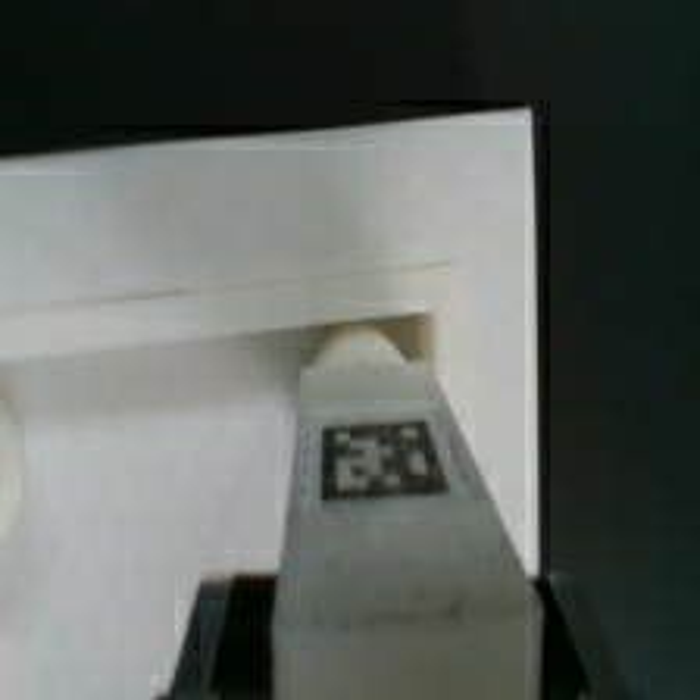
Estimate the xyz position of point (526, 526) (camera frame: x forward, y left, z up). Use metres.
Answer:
(0.130, -0.045, -0.027)

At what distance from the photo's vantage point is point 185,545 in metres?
0.149

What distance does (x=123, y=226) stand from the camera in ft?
0.380

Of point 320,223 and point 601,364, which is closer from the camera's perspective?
point 320,223

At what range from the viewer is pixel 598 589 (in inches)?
6.41

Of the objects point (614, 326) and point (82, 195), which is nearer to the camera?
point (82, 195)

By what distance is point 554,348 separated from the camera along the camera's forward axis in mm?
155

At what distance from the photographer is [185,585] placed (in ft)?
0.492

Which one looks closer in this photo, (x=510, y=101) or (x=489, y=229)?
(x=489, y=229)

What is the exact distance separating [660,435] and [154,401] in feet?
0.520

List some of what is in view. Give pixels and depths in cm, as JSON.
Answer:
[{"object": "leg", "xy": [360, 348], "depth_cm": 12.5}]

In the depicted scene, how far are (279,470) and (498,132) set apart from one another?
3.23 inches

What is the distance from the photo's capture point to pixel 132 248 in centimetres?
11.6

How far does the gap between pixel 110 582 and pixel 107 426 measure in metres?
0.027

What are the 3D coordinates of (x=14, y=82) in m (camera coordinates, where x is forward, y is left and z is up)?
(0.137, 0.095, 0.041)

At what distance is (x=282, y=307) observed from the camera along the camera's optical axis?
0.120 m

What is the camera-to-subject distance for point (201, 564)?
150mm

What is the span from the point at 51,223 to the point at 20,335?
0.66 inches
